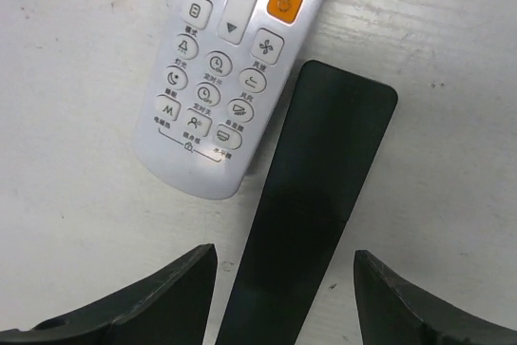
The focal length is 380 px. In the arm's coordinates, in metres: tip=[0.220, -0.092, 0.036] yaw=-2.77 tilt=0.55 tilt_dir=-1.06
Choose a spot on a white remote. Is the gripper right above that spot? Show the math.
White remote: pixel (235, 35)
Going straight down, the gripper lands at: (287, 239)
Offset right in the picture ≈ -0.015 m
Offset up in the picture ≈ 0.081 m
Picture right, in the arm's axes = (cos(yaw), sin(yaw)) = (cos(-2.77), sin(-2.77)) = (-0.932, -0.363)
Picture up, in the arm's axes = (-sin(yaw), cos(yaw)) = (0.363, -0.932)
Move = offset right × picture right + offset up × picture up = -0.015 × (-0.932, -0.363) + 0.081 × (0.363, -0.932) = (0.043, -0.070) m
New position = tip + move = (0.220, -0.092) + (0.043, -0.070) = (0.263, -0.162) m
Distance to move = √(0.043² + (-0.070)²) = 0.082 m
Lined up (within 0.02 m)? 0.082 ≥ 0.02, so no
